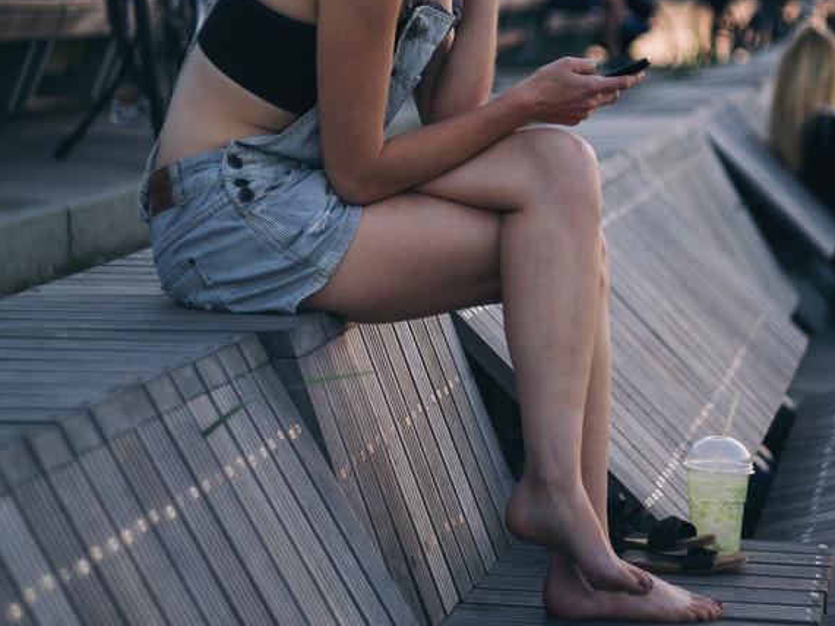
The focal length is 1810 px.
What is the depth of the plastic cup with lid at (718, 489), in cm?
358.8
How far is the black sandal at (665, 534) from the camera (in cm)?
355.9
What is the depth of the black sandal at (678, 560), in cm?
354.5
